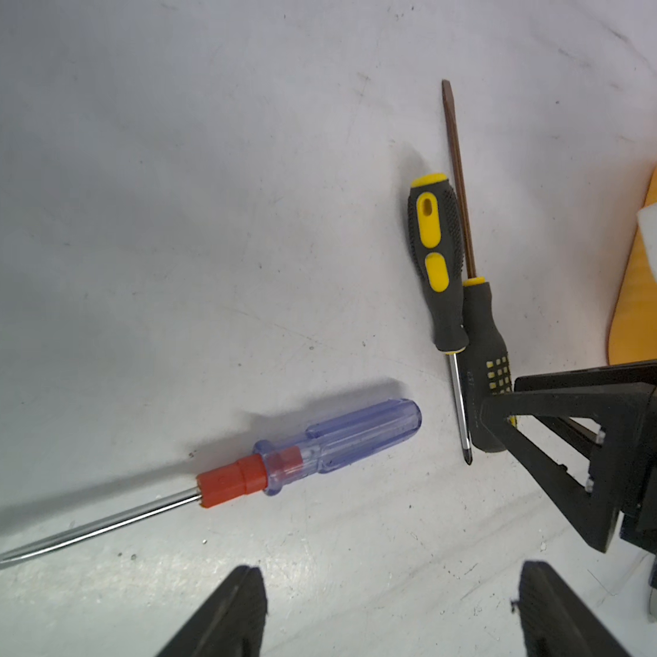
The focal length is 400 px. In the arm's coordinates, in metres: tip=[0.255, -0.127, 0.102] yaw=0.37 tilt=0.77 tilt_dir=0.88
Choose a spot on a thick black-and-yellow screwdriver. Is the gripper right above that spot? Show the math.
Thick black-and-yellow screwdriver: at (484, 361)
Where the gripper would land: (255, 478)
Offset right in the picture ≈ 0.129 m
Offset up in the picture ≈ 0.031 m
Picture right, in the arm's axes = (cos(yaw), sin(yaw)) = (cos(0.37), sin(0.37)) = (0.932, 0.362)
Picture up, in the arm's axes = (-sin(yaw), cos(yaw)) = (-0.362, 0.932)
Move = offset right × picture right + offset up × picture up = 0.129 × (0.932, 0.362) + 0.031 × (-0.362, 0.932) = (0.109, 0.076) m
New position = tip + move = (0.255, -0.127) + (0.109, 0.076) = (0.364, -0.051) m
Length of the move = √(0.109² + 0.076²) = 0.133 m
Lined up (within 0.02 m)? 0.133 ≥ 0.02, so no
